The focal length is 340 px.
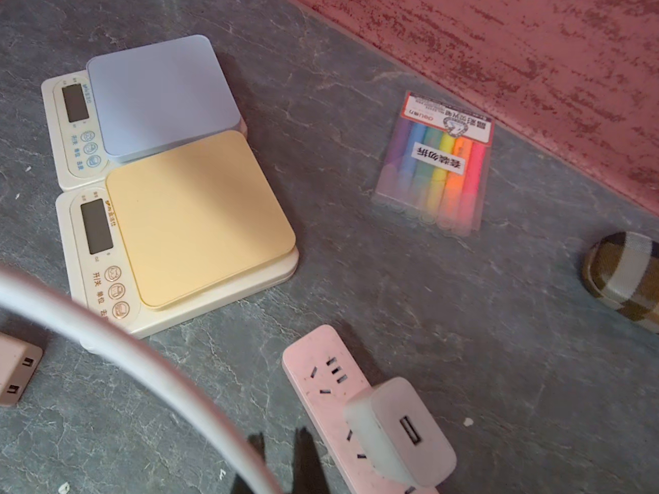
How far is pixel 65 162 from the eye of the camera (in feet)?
0.89

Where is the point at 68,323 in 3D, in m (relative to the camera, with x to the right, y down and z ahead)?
(-0.034, 0.009, 0.039)

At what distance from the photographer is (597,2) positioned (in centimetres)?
34.2

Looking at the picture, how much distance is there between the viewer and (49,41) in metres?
0.35

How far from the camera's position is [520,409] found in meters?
0.28

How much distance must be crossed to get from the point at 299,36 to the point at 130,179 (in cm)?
28.1

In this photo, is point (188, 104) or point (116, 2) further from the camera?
point (116, 2)

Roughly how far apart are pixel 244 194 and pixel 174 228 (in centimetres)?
6.2

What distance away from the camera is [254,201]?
0.28 metres

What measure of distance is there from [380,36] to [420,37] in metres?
0.05

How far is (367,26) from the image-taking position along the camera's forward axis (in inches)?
18.33

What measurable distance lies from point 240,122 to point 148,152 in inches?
3.47

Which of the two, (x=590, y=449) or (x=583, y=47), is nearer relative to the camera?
(x=590, y=449)

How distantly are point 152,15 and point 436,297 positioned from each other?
17.49 inches

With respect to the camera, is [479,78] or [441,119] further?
[479,78]

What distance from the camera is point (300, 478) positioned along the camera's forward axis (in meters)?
0.07

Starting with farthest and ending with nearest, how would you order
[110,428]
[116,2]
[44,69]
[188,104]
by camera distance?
[116,2], [44,69], [188,104], [110,428]

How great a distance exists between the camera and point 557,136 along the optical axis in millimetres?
430

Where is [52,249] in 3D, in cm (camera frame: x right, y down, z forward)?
(-23.5, 0.1, 25.4)

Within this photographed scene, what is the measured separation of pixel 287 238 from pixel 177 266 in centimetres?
8.6

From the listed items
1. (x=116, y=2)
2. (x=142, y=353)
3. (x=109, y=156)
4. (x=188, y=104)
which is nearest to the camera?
(x=142, y=353)

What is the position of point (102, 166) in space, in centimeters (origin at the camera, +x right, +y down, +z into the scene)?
(-20.2, -6.7, 27.6)

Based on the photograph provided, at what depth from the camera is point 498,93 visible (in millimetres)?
433
